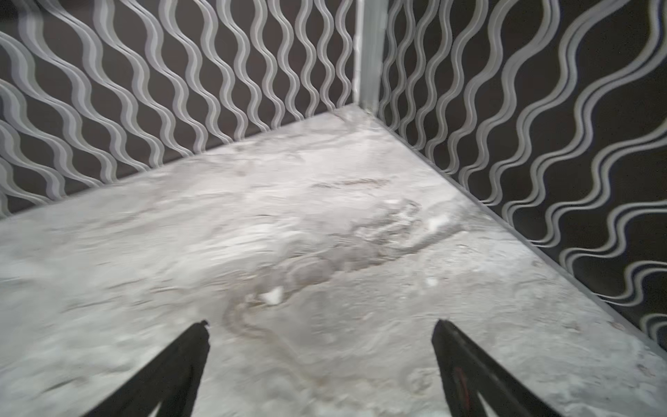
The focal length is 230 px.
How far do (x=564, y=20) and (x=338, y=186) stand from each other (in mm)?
289

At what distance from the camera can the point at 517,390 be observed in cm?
6.0

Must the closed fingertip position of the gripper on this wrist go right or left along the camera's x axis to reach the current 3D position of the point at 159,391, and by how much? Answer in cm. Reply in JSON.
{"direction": "left", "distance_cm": 4.5}

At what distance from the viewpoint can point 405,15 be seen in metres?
0.400

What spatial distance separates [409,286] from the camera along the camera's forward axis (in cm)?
25.9

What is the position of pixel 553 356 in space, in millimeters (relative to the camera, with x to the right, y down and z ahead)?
(212, 131, 211)

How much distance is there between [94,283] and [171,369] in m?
0.319

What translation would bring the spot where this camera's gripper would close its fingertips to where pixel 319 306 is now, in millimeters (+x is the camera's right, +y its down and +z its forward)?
(-1, 55, 158)

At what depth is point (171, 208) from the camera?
0.359 m

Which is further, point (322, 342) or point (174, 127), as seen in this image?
point (174, 127)

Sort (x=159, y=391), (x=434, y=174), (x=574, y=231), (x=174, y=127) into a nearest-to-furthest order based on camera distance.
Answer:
(x=159, y=391) < (x=574, y=231) < (x=434, y=174) < (x=174, y=127)

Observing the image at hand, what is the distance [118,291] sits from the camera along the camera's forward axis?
10.91 inches

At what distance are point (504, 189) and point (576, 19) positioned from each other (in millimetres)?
186

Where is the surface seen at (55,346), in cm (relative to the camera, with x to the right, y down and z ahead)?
(-27.7, 14.2, 24.2)

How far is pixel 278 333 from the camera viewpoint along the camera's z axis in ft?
0.780

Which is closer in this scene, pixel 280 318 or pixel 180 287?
pixel 280 318

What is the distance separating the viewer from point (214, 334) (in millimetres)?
240

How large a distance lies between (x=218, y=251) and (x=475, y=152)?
40.0 cm

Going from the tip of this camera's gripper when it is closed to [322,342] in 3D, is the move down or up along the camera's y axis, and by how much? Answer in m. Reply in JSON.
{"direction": "down", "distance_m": 0.079}

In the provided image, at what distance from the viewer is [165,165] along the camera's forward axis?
43.2 centimetres

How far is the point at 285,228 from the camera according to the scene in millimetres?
320

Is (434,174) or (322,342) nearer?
(322,342)

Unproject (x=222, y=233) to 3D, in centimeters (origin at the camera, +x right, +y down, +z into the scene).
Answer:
(-13.7, 4.0, 32.2)

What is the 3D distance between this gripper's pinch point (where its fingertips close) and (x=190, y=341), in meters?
0.047

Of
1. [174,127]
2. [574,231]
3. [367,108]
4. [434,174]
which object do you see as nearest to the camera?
[574,231]

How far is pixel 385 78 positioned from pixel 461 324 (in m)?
0.456

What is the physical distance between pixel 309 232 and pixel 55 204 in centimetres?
42.5
